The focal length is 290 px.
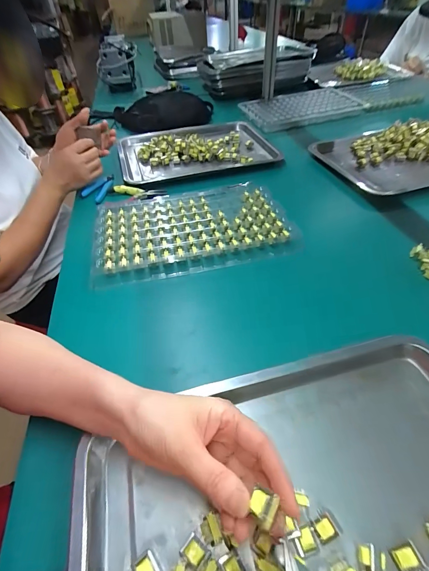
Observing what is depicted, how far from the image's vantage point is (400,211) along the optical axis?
21.40 inches

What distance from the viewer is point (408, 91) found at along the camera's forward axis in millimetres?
927

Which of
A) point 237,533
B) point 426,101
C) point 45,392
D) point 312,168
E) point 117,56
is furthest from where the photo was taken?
point 117,56

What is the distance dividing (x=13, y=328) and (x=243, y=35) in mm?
1360

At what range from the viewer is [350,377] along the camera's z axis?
31.9 centimetres

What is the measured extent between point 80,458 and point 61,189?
20.34 inches

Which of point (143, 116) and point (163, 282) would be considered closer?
point (163, 282)

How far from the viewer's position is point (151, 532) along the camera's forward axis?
24.0 cm

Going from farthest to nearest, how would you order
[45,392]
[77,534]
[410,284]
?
[410,284], [45,392], [77,534]

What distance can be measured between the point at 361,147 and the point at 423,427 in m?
0.63

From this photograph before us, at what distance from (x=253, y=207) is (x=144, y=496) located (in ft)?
1.48

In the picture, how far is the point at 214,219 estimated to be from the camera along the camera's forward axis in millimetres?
517

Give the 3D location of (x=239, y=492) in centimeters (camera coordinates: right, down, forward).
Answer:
(1.6, 13.2, 18.4)

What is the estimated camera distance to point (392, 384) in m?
0.31

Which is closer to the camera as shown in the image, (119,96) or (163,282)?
(163,282)

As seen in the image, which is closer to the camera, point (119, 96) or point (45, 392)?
point (45, 392)

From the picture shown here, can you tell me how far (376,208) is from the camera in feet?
1.81

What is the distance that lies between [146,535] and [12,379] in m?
0.19

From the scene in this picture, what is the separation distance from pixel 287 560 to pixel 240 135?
831 mm

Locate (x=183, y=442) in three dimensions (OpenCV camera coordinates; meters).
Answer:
(-0.022, 0.110, 0.202)

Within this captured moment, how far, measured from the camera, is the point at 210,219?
51.3cm

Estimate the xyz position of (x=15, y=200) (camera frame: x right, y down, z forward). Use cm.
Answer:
(-40.9, -17.5, 59.7)

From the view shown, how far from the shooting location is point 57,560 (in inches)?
8.96
